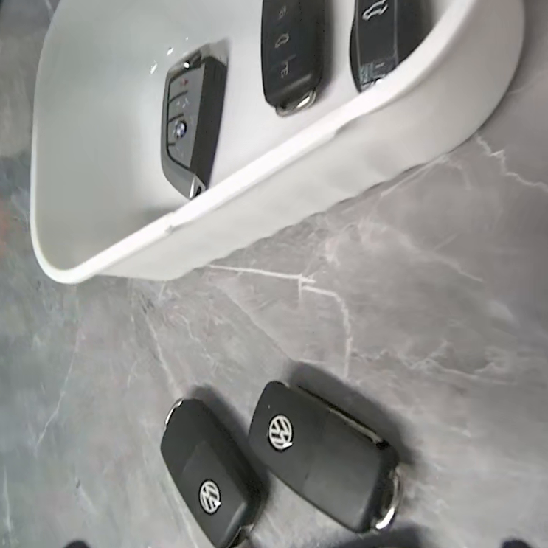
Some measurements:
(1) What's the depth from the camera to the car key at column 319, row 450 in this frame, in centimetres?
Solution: 18.7 centimetres.
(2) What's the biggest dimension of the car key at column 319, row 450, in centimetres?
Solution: Roughly 6.6 centimetres.
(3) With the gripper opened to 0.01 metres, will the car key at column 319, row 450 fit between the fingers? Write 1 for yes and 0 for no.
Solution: 0
